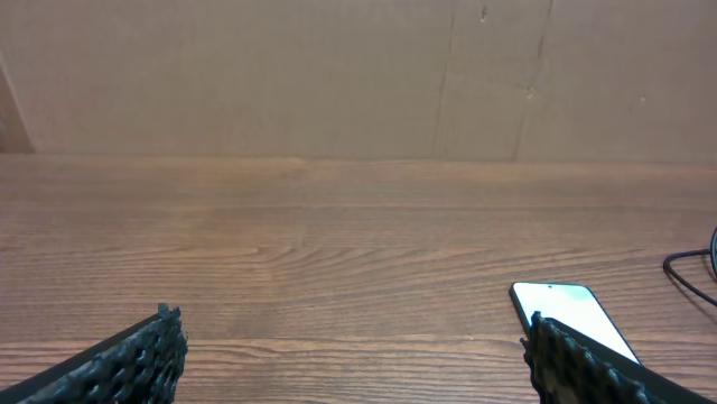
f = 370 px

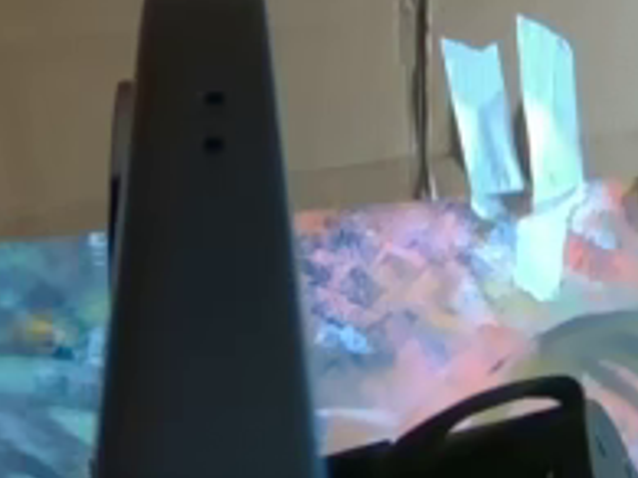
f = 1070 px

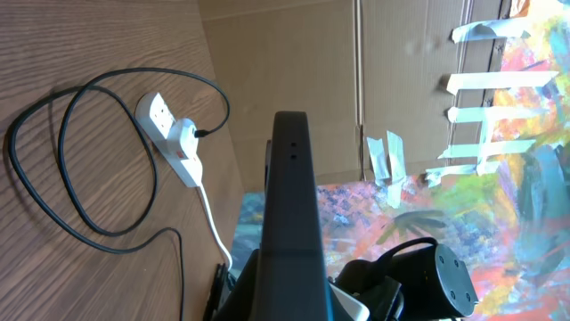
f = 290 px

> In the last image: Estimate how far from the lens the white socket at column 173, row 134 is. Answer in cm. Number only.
47.0
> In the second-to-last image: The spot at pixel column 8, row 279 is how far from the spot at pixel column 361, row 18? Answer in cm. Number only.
45.7
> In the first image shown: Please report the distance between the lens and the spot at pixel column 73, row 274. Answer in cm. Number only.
35.1
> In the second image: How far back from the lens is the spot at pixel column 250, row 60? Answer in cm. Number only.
11.1
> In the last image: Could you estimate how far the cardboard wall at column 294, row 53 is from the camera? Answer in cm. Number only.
86.4
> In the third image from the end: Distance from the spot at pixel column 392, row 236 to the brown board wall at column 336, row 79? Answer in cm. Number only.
27.6
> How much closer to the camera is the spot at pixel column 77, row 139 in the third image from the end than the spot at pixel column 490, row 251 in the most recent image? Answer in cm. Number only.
66.4
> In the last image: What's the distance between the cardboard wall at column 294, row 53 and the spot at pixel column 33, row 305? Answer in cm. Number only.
79.8
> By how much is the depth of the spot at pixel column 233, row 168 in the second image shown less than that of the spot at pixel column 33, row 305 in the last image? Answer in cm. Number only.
14.8
